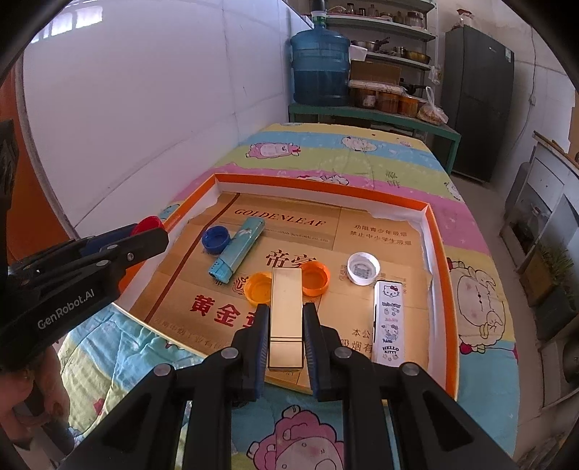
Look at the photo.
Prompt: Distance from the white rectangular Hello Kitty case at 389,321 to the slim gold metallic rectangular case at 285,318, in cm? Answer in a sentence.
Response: A straight line from the slim gold metallic rectangular case at 285,318 to the white rectangular Hello Kitty case at 389,321 would be 9.5 cm long.

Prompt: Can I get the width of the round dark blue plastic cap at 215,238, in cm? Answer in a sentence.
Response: The physical width of the round dark blue plastic cap at 215,238 comes out to 3.3 cm.

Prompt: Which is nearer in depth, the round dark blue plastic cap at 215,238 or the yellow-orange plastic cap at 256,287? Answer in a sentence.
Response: Depth-wise, of the round dark blue plastic cap at 215,238 and the yellow-orange plastic cap at 256,287, the nearer is the yellow-orange plastic cap.

